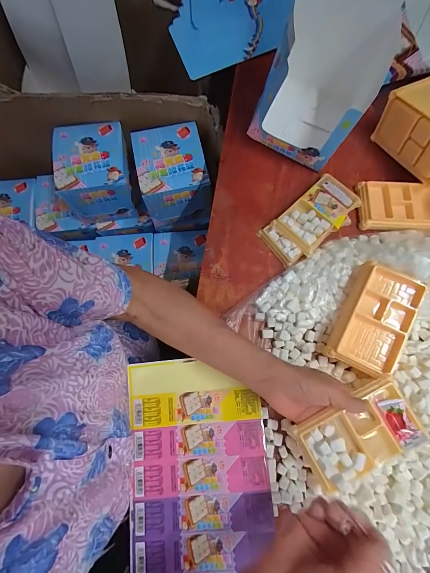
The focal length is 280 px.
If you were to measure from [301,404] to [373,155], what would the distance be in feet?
1.529

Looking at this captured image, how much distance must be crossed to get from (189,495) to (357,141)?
1.977 feet

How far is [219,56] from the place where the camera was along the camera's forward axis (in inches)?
26.96

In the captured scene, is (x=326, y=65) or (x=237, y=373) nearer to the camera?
(x=237, y=373)

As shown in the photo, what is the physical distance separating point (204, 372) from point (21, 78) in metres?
0.947

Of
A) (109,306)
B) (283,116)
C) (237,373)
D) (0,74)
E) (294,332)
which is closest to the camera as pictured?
(109,306)

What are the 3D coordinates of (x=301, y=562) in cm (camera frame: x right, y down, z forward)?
(7.5, 24.2, 24.4)

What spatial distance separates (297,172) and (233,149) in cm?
12.1

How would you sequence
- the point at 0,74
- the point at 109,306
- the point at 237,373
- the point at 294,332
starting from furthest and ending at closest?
1. the point at 0,74
2. the point at 294,332
3. the point at 237,373
4. the point at 109,306

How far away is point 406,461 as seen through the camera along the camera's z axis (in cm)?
34.1

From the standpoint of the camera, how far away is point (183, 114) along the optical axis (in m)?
0.605

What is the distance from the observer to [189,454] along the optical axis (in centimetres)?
35.8

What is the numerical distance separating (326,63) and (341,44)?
30mm

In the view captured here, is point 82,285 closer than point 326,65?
Yes

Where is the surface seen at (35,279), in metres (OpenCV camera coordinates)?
(-0.139, -0.005, 0.217)

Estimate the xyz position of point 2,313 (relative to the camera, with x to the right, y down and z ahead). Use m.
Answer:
(-0.140, 0.018, 0.184)

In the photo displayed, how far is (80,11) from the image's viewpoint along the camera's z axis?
60.2cm

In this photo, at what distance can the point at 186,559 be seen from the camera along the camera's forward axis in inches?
12.98

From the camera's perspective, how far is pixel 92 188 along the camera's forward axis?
1.942 ft

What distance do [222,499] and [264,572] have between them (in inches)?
4.14

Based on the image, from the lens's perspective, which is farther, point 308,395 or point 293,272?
point 293,272

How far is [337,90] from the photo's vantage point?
1.653ft

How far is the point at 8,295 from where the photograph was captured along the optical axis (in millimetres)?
194
